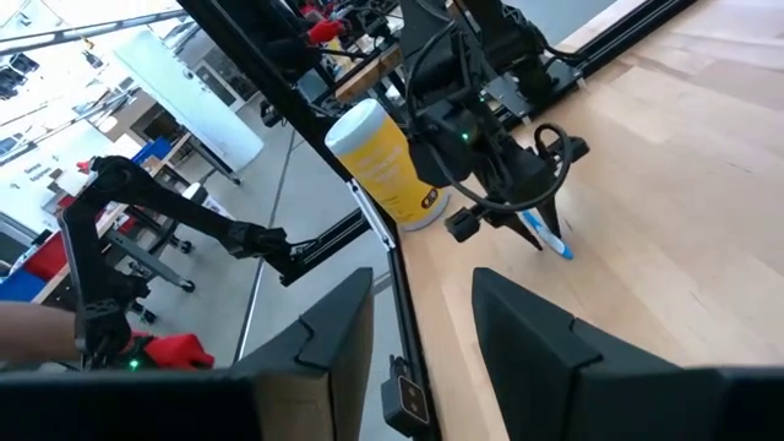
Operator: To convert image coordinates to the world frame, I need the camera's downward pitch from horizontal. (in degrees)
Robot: approximately 30 deg
